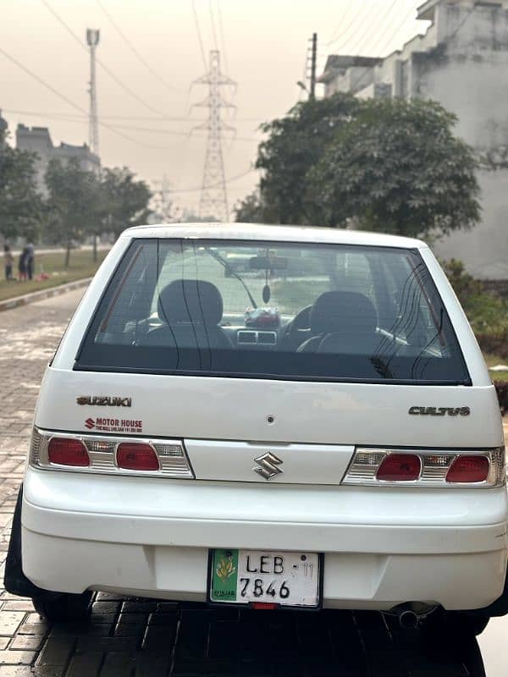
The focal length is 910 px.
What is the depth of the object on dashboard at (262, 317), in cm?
360.9
